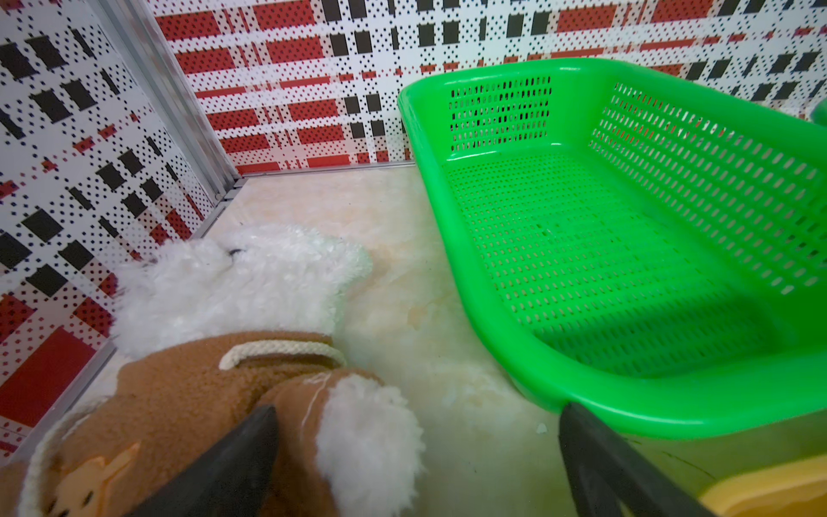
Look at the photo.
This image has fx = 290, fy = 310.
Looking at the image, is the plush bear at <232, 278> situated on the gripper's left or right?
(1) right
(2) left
2
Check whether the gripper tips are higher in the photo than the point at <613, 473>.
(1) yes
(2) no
1
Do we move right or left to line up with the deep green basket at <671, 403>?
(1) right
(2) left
1
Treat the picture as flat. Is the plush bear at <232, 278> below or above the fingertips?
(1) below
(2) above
2
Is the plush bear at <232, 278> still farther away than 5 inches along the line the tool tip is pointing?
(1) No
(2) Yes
1
